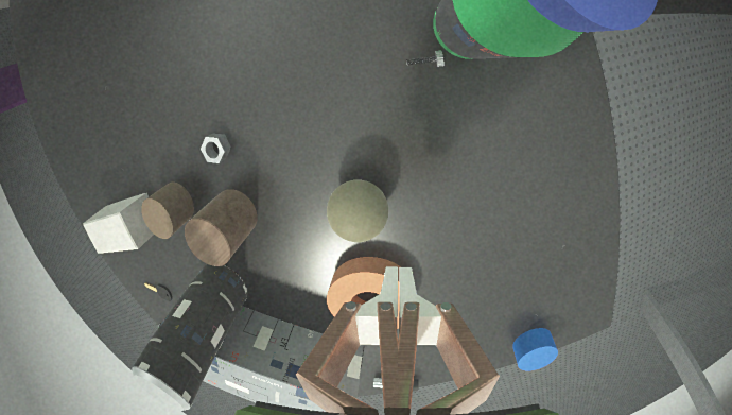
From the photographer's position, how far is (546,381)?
164.4 centimetres

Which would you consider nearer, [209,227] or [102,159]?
[209,227]

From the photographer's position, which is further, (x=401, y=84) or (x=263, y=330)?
(x=263, y=330)

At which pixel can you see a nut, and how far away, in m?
(210, 150), 0.201 m

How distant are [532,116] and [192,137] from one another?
0.246 m

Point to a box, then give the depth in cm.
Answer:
(271, 361), 23.9 cm

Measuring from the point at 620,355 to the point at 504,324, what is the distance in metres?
2.392

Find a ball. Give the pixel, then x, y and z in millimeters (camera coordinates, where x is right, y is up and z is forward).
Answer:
[358,210], at (-5, -2, 170)

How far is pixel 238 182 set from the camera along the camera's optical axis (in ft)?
0.706

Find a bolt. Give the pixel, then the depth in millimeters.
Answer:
[429,59], 154 millimeters

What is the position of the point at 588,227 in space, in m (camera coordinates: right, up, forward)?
(0.179, -0.015, 0.193)

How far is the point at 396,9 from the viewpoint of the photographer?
5.81 inches

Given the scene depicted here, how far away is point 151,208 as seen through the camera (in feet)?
0.657

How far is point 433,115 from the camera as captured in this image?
0.175m

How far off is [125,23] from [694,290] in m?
2.839

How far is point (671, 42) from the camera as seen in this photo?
606mm

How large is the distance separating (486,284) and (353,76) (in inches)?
7.56

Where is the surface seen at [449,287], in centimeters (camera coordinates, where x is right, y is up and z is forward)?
(6.9, -6.7, 23.6)

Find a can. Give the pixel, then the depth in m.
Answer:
[190, 336], 0.183 m

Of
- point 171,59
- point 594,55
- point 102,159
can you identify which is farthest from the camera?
point 102,159

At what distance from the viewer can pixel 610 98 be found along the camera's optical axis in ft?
2.615

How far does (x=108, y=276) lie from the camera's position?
1746 mm

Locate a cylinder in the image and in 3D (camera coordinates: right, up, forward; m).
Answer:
(221, 227), at (-0.097, -0.013, 0.182)
